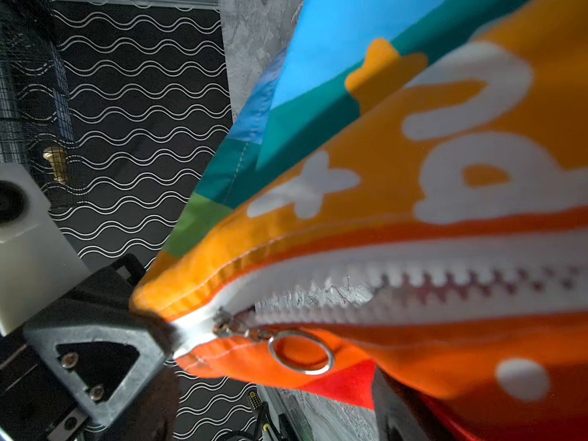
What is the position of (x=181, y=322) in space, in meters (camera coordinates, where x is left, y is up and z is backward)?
(0.044, -0.037, -0.108)

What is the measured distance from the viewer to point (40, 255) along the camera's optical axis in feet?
0.491

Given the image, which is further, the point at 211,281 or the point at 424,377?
the point at 211,281

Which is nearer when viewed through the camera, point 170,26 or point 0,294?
point 0,294

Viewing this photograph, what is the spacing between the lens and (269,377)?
0.339 ft

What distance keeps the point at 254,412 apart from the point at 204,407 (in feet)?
0.401

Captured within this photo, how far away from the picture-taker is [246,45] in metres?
0.406

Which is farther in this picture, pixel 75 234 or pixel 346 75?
pixel 75 234

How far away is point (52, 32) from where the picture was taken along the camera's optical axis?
0.426 metres

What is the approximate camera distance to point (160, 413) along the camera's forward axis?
7.8 centimetres

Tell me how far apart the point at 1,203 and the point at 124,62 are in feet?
1.704

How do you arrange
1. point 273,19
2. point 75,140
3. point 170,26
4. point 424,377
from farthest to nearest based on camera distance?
point 170,26, point 75,140, point 273,19, point 424,377

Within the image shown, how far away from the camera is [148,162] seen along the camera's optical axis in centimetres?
55.9

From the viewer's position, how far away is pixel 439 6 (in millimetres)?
71

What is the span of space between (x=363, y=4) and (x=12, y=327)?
0.205 metres

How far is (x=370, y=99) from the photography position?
0.289 feet

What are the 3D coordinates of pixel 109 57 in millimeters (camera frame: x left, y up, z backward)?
(357, 294, -521)

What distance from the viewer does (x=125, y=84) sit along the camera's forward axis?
0.534 meters

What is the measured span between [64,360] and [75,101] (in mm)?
544

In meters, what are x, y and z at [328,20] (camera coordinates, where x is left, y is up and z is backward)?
(-0.010, 0.057, -0.087)

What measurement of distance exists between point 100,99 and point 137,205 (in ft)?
0.657

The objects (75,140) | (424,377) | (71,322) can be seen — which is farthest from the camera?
(75,140)

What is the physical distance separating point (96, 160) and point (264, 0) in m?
0.423
